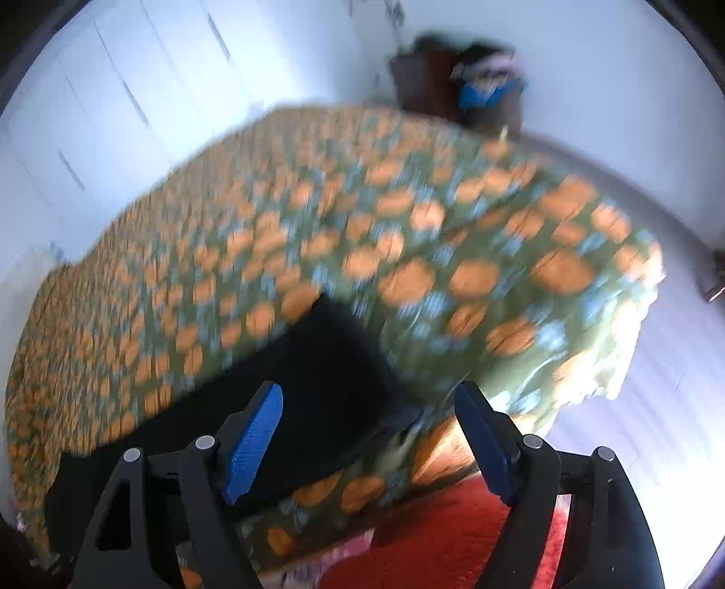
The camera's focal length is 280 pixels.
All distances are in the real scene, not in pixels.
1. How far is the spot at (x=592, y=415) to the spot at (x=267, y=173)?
91 cm.
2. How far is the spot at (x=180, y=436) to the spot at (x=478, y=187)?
41 cm.
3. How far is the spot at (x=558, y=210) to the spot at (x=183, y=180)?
120 cm.
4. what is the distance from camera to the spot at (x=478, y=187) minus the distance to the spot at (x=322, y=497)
14 cm.
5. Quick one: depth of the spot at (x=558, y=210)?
21 cm.
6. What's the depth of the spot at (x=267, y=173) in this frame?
51 cm.
